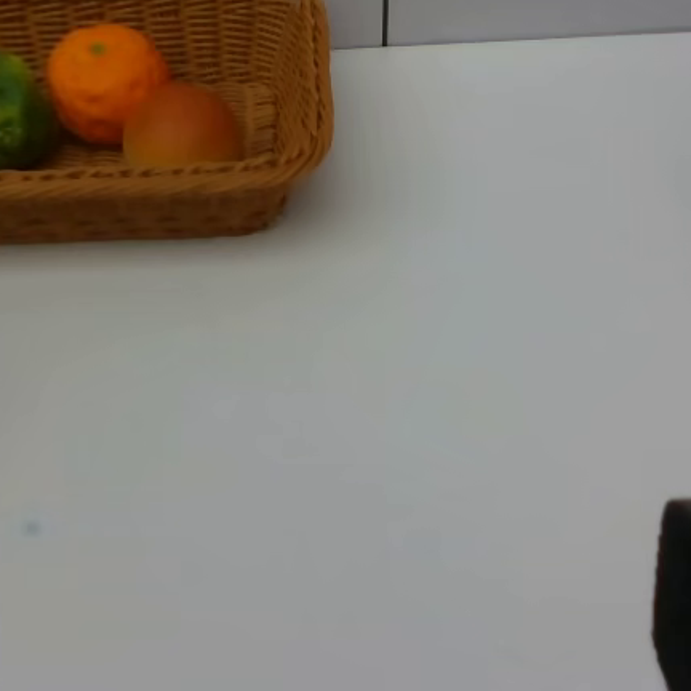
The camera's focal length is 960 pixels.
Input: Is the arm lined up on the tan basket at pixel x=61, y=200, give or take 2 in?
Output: No
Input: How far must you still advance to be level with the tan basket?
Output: 14.8 in or so.
